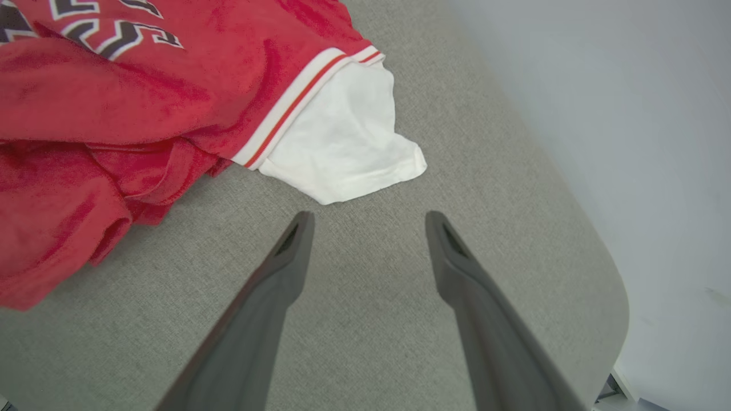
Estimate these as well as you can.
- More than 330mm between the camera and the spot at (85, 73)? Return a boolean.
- false
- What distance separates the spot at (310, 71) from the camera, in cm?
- 19.9cm
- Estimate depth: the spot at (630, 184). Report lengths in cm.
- 41.6cm
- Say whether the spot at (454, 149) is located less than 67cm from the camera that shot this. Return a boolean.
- true
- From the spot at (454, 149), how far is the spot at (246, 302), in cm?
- 24.9cm
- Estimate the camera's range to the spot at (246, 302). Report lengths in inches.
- 2.7in
